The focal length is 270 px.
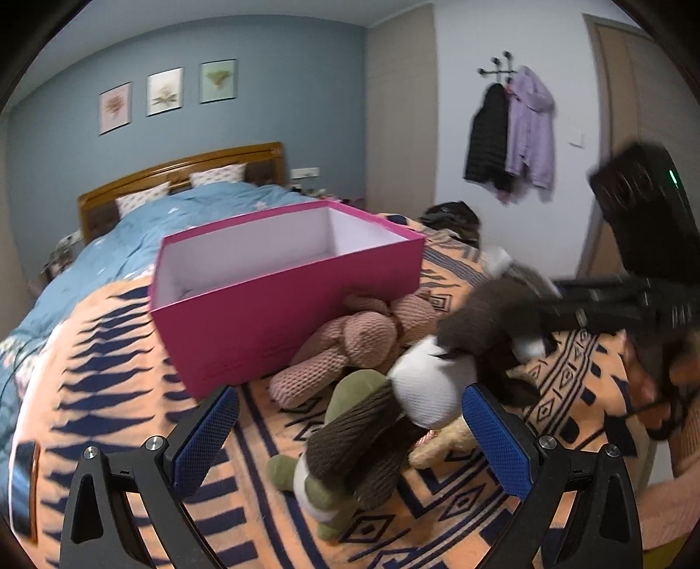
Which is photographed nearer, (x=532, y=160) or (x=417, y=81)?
(x=532, y=160)

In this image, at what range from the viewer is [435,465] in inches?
7.14

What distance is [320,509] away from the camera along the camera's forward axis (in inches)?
4.93

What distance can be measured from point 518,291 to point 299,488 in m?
0.163

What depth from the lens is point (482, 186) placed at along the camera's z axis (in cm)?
144.7

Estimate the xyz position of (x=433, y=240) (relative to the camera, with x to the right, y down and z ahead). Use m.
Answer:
(0.185, -0.157, 0.580)

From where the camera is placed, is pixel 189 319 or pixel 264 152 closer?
pixel 189 319

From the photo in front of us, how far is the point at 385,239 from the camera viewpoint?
14.11 inches

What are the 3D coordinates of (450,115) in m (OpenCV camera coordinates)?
(0.672, -1.318, 1.398)

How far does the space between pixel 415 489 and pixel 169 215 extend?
5.512 ft

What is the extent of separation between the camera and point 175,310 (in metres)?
0.180

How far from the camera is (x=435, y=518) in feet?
0.470

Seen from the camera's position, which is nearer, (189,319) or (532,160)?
(189,319)

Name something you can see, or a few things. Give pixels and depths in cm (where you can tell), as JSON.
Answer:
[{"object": "pink knitted bunny", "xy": [350, 345], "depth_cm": 23.9}, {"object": "orange patterned blanket", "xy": [109, 372]}, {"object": "phone", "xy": [24, 486]}, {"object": "open pink box", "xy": [280, 306], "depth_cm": 23.5}]

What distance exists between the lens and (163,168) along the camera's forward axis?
1456 millimetres

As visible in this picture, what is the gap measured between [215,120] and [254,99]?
0.359m

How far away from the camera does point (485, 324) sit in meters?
0.107

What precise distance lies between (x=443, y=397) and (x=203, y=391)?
0.225 m
